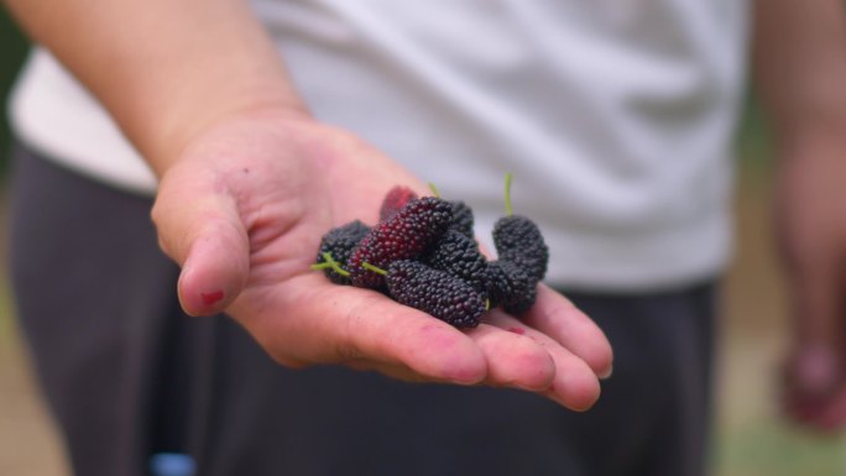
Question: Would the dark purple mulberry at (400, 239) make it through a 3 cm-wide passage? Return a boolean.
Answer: True

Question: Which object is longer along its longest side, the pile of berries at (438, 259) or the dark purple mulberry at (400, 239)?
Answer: pile of berries

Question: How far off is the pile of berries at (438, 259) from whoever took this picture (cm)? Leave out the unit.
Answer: 47.6

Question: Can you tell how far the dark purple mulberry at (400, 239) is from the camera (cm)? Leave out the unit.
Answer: 46.5

